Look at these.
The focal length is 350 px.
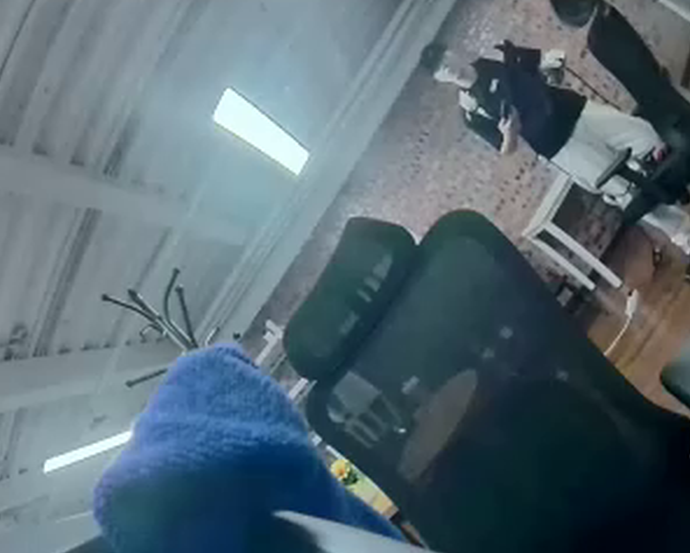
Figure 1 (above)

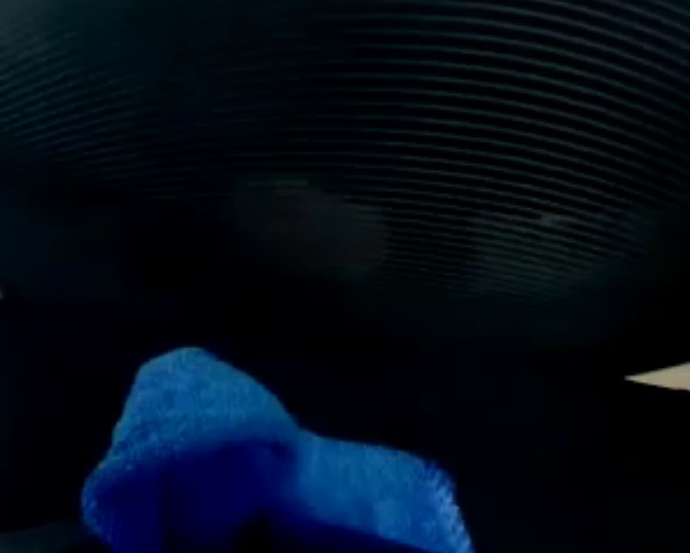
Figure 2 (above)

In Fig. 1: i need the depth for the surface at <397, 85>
2.85 m.
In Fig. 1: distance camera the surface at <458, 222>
0.54 m.
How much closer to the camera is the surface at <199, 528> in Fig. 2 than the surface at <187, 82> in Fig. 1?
1.67 m.
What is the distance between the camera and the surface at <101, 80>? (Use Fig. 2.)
0.10 m.
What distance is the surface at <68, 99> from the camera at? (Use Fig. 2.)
0.10 m.
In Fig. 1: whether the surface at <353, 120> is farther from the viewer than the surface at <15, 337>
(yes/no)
Yes.
